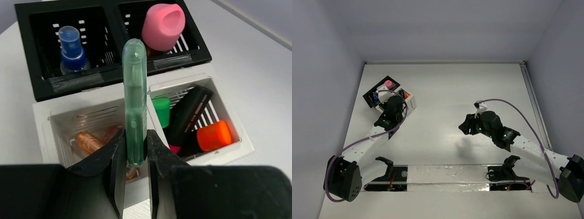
The camera's distance to the spot at pixel column 117, row 97 comes out to 0.17 meters.
Taking the translucent mint green pen at column 134, row 90 as the reference, the pink marker at column 163, row 26 is farther away by 0.09 meters.
The camera's distance to the black box at column 109, row 75 comes out to 0.18 meters.
Looking through the camera, the green cap at column 161, row 111 is about 0.20 meters away.
The range from the camera to the blue marker at column 72, row 47 is 0.16 meters.
From the lens, the white slatted box at column 41, row 126 is about 0.15 meters away.
Seen from the camera, the black marker at column 189, row 112 lies at a depth of 0.20 meters.
